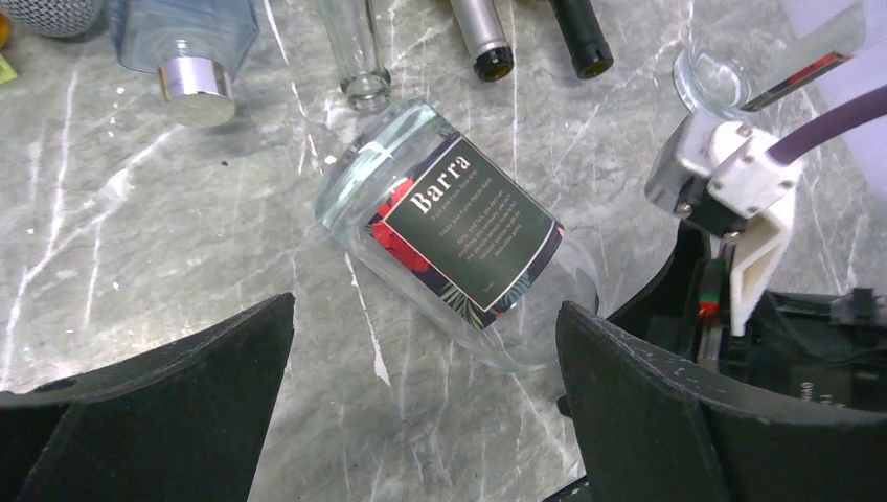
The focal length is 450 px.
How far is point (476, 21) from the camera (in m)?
0.315
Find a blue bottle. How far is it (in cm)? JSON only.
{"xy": [183, 39], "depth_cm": 22.6}
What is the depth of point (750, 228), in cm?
16.0
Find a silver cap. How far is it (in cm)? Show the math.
Pixel: (195, 81)
Endpoints: (191, 56), (203, 126)
Span in the image = sqrt((203 - 191)**2 + (126 - 56)**2) = 71 px
Actual span ~ 3.6 cm
Distance = focal length * actual span / span in the image = 450 * 3.6 / 71 = 22.8 cm
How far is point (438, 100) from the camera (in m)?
0.344
